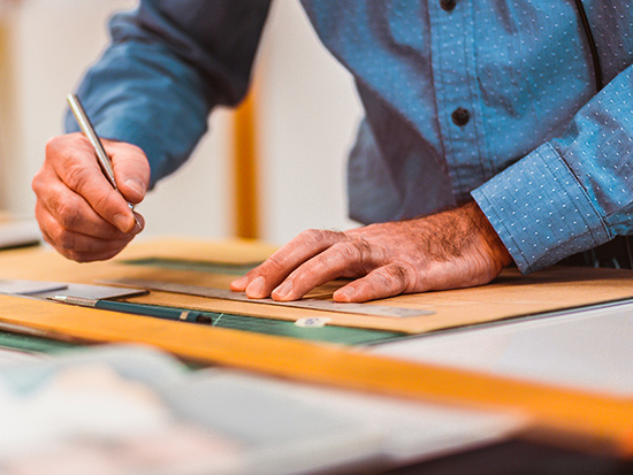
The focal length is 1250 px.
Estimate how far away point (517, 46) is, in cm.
93.1
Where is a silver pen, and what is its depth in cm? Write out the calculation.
Position in the image: (93, 140)
Edge pixels: (69, 94), (135, 219)
Span in pixels = sqrt((135 - 69)**2 + (219 - 94)**2) = 141 px
True span ~ 10.6 cm
Depth = focal length * true span / span in pixels = 1250 * 10.6 / 141 = 94.0 cm
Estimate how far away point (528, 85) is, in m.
0.94
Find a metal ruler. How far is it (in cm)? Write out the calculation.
Position in the image: (269, 301)
Edge pixels: (104, 281), (433, 313)
Span in pixels = sqrt((433 - 104)**2 + (313 - 281)**2) = 331 px
True span ~ 20.5 cm
Depth = focal length * true span / span in pixels = 1250 * 20.5 / 331 = 77.4 cm
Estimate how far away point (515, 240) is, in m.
0.87
